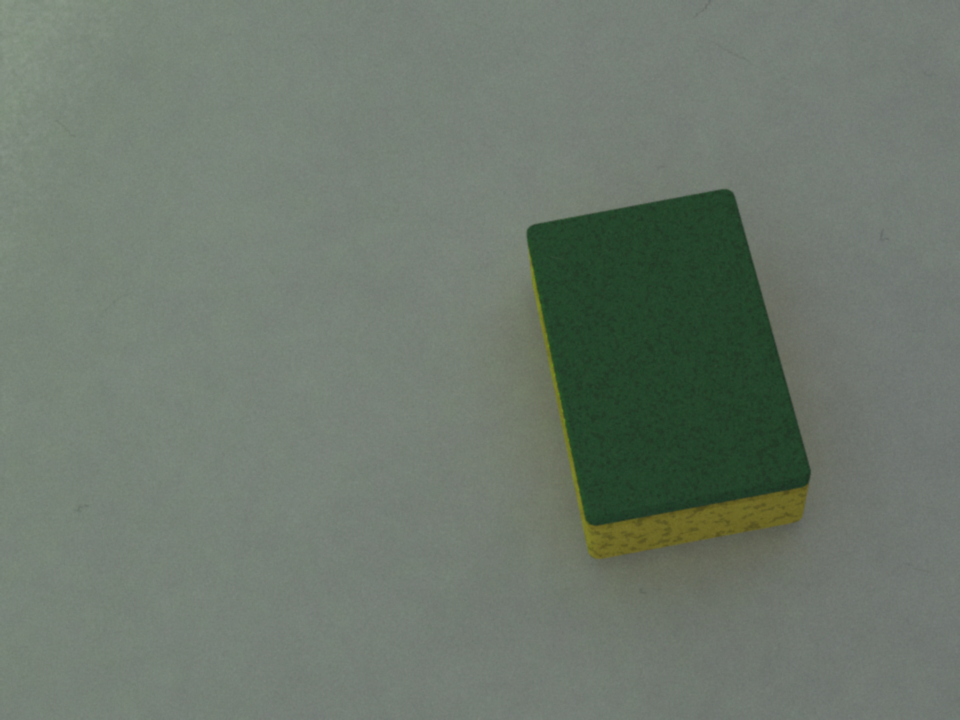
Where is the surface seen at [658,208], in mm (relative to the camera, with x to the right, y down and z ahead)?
(55, -46, 551)

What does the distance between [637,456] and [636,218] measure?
0.261 feet

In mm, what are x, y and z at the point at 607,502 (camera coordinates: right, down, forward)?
(36, 40, 507)

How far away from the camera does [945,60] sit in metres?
0.61

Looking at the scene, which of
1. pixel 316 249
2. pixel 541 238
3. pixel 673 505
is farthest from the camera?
pixel 316 249

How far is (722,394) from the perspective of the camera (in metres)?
0.52

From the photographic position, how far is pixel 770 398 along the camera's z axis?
1.699ft

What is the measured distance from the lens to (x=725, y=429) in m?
0.52

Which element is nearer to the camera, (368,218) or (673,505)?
(673,505)

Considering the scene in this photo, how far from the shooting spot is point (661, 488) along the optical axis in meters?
0.51

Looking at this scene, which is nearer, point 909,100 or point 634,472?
point 634,472

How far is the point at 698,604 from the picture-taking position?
52.6 centimetres

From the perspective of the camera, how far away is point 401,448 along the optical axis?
557 mm

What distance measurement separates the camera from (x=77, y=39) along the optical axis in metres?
0.64

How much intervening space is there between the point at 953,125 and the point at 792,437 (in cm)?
14.6

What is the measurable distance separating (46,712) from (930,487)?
0.27 meters

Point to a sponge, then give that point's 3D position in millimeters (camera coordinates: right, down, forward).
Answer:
[666,375], at (54, 5, 524)

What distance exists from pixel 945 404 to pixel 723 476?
3.38 inches
